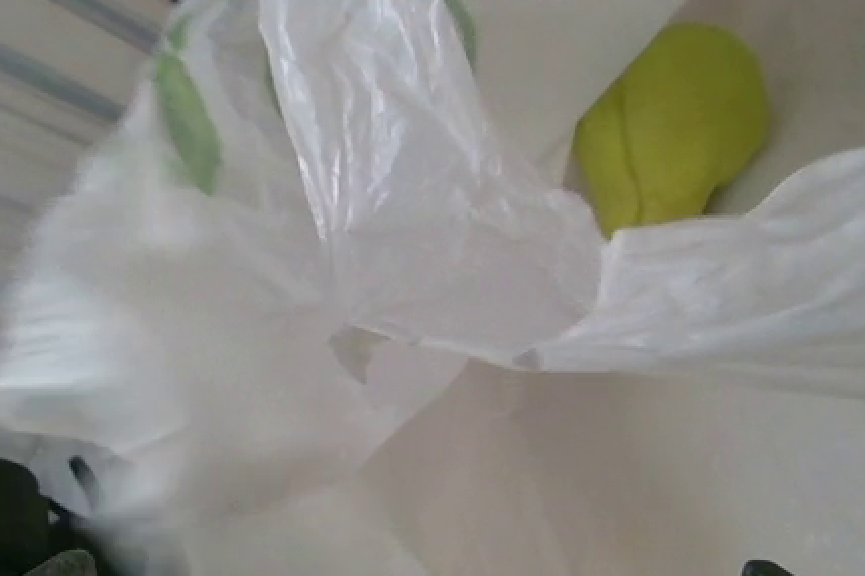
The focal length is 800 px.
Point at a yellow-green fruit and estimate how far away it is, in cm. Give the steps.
Pixel: (678, 127)
Opposite edges: (617, 81), (721, 185)
Apparent size = sqrt((721 - 617)^2 + (185 - 81)^2) = 147 px
Actual size: about 5.2 cm
Distance from the camera = focal length * actual size / apparent size = 800 * 5.2 / 147 = 28.3 cm
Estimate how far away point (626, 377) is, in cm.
30.0
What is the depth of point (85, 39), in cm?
65.2
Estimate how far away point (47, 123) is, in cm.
66.7
